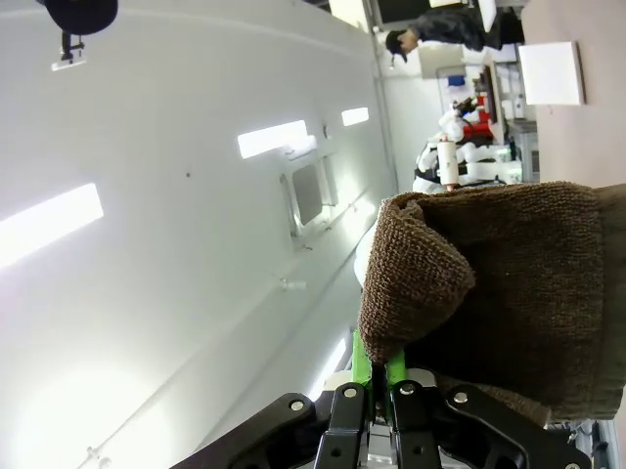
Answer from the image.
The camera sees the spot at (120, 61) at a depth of 1.5 metres.
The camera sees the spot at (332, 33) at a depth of 4.1 metres.
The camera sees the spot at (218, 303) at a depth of 2.3 metres.
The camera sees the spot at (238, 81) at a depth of 2.5 metres.
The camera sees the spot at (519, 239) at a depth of 0.1 metres.
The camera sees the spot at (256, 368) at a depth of 2.6 metres.
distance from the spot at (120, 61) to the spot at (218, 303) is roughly 1.6 metres
